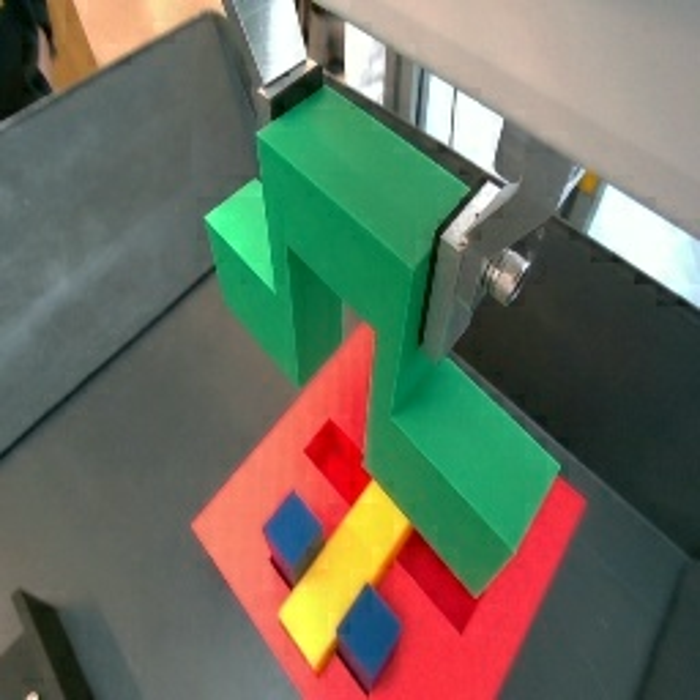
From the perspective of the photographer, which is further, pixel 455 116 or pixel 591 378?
pixel 455 116

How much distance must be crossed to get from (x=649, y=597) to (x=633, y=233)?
0.25m

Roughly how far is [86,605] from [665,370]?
1.665 feet

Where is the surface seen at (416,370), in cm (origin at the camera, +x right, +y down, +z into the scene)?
(2.6, 0.5, 14.8)

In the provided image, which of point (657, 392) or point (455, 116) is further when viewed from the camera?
point (455, 116)

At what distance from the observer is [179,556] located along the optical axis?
1.278 feet

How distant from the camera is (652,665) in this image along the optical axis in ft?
1.12

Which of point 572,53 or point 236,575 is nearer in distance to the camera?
point 572,53

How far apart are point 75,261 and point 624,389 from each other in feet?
1.83

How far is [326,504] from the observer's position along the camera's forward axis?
1.156ft

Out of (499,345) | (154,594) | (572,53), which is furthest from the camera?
(499,345)

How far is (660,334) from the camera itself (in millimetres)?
328

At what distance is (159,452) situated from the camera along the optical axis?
436 millimetres

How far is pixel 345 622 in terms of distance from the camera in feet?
0.85

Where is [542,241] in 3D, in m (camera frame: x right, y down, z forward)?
(0.174, -0.070, 0.369)

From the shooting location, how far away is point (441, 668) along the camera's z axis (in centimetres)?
29.7

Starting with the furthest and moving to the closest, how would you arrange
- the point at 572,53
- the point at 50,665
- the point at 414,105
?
the point at 414,105
the point at 50,665
the point at 572,53

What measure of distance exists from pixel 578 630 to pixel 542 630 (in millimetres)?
29

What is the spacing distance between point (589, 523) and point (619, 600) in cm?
5.1

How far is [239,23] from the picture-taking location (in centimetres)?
12.7

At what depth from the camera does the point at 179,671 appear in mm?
348

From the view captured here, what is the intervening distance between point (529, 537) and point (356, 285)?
281 millimetres

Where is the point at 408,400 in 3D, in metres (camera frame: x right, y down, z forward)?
(0.024, 0.014, 0.156)
